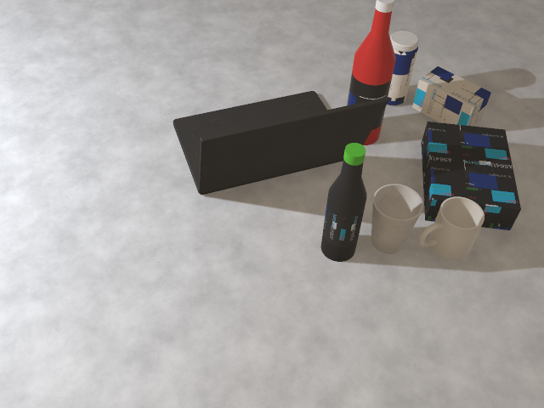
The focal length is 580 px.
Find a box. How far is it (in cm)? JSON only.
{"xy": [469, 172], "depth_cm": 104.7}
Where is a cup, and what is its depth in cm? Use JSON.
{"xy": [397, 207], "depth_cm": 99.0}
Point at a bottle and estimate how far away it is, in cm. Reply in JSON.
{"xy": [374, 65], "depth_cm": 103.4}
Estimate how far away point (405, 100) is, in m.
1.265
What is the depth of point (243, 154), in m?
0.972
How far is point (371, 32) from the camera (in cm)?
102.2
